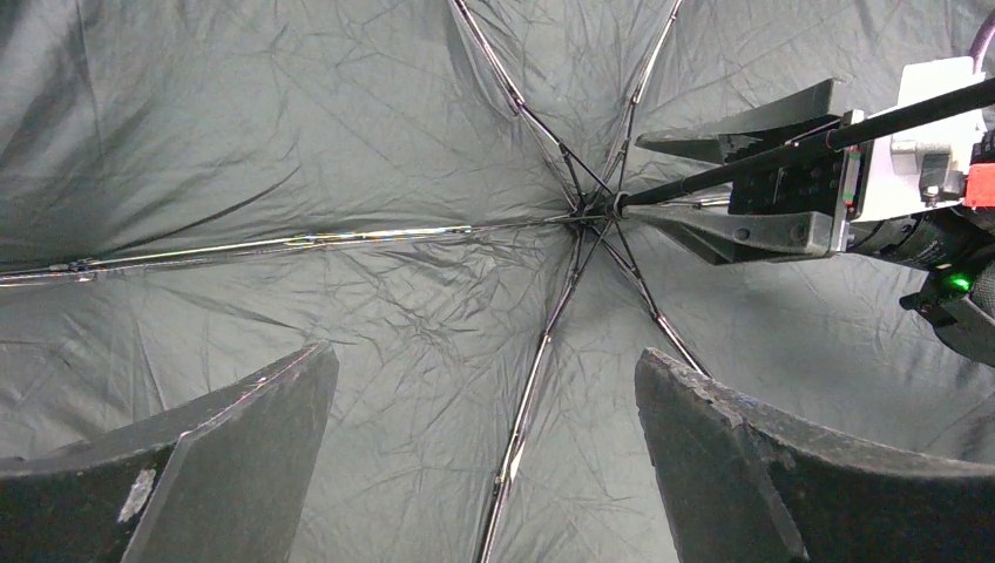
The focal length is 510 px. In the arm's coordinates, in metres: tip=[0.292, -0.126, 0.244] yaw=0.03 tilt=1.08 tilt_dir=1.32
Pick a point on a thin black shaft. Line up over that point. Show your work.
Thin black shaft: pixel (968, 99)
Going straight down, the gripper lands at: (331, 351)
Error right in the picture ≈ 0.191 m
Error up in the picture ≈ 0.099 m
Picture right, in the arm's axes = (cos(yaw), sin(yaw)) = (cos(0.03), sin(0.03)) = (1.000, 0.030)
Picture up, in the arm's axes = (-sin(yaw), cos(yaw)) = (-0.030, 1.000)
Move = error right × picture right + error up × picture up = 0.191 × (1.000, 0.030) + 0.099 × (-0.030, 1.000) = (0.188, 0.105) m
Goal = tip + move = (0.292, -0.126) + (0.188, 0.105) = (0.480, -0.021) m
Length of the move = √(0.188² + 0.105²) = 0.215 m
Already lined up (within 0.02 m)? 0.215 ≥ 0.02, so no
